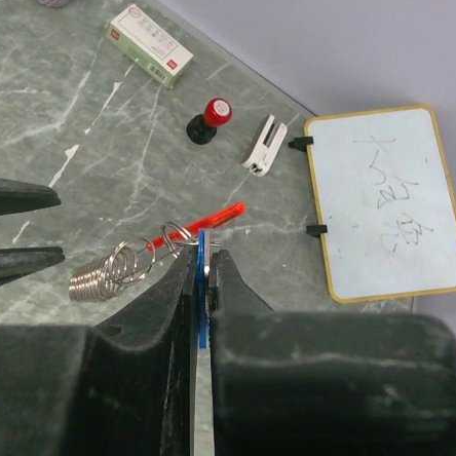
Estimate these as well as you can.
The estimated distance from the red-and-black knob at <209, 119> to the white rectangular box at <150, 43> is 136 millimetres.
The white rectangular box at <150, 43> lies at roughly 556 millimetres from the camera.
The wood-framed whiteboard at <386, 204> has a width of 215 millimetres.
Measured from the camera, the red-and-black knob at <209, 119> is 543 millimetres away.
